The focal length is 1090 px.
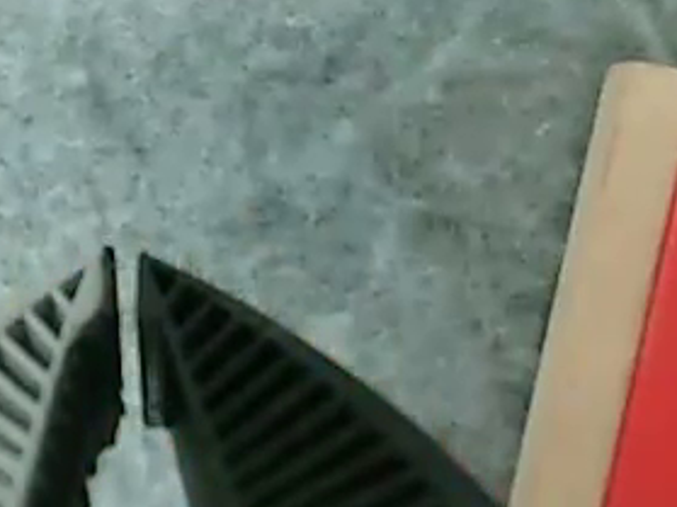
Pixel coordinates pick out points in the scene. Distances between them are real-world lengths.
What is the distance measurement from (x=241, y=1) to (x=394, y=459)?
86mm

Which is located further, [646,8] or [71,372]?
[646,8]

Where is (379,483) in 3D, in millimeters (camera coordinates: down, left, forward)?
(19, -3, 94)

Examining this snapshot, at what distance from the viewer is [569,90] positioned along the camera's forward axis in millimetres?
163

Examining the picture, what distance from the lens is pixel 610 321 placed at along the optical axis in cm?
15.6

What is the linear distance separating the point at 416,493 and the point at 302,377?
0.061 ft

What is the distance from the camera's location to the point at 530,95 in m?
0.163

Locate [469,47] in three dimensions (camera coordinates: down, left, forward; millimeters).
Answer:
(-30, -19, 162)

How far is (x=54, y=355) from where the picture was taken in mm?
108

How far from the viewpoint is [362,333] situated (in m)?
0.162

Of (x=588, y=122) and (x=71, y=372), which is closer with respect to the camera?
(x=71, y=372)

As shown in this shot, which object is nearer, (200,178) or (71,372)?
(71,372)

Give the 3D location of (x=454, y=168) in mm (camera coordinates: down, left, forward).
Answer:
(-13, -17, 162)

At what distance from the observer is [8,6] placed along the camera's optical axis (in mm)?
157

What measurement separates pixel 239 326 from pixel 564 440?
0.062m

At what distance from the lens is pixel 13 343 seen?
10.9 centimetres

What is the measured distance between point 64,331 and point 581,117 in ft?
0.284

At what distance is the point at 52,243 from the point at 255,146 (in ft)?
0.110

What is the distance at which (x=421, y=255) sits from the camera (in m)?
0.163

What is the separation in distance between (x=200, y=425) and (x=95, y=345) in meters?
0.019

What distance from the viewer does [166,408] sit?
0.378 feet
